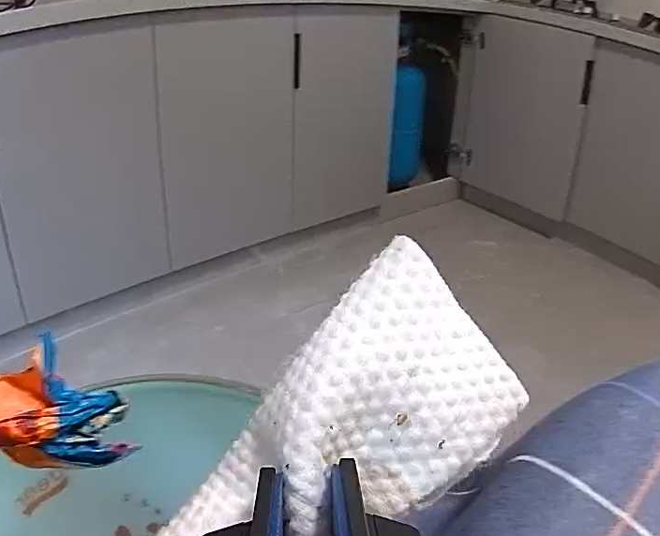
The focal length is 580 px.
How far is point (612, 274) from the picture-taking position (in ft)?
5.741

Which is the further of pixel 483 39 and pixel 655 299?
pixel 483 39

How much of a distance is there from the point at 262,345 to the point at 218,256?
0.322m

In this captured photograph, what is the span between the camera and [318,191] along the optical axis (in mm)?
1684

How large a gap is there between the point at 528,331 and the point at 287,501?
1425mm

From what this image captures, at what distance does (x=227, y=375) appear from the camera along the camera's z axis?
1219 millimetres

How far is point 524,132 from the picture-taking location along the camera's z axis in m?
1.903

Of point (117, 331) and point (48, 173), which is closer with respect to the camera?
point (48, 173)

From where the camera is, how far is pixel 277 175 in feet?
5.092

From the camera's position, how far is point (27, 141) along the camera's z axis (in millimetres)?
1044

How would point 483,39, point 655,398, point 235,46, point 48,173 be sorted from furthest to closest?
1. point 483,39
2. point 235,46
3. point 48,173
4. point 655,398

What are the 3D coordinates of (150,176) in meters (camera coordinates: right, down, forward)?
(-0.411, -0.218, 1.288)

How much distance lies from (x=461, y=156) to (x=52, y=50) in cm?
153.7

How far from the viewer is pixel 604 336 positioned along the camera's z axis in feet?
4.704

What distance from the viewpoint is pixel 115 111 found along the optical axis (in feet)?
3.806

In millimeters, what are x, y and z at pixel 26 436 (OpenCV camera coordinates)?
(-103, 55, 172)

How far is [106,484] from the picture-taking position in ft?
1.048

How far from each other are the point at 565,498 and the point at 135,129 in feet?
3.917

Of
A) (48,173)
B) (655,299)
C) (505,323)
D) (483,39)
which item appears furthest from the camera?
(483,39)

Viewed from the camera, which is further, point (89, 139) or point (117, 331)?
point (117, 331)

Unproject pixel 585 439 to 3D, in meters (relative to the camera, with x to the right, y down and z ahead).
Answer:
(0.129, 0.082, 0.261)

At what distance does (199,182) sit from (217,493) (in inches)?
52.04

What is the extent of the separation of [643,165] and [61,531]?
1.807 metres
